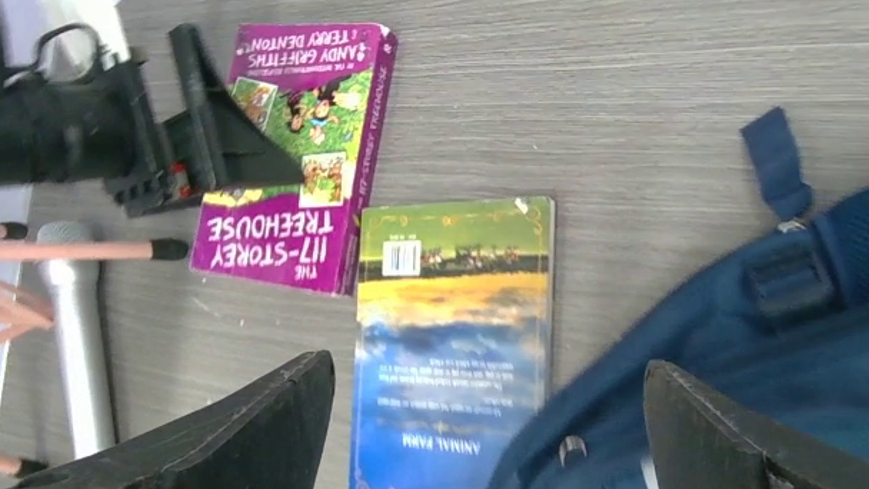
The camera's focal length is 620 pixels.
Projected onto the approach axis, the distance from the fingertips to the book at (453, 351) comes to 15.5 cm.
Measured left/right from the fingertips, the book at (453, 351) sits 2.6 cm to the left.
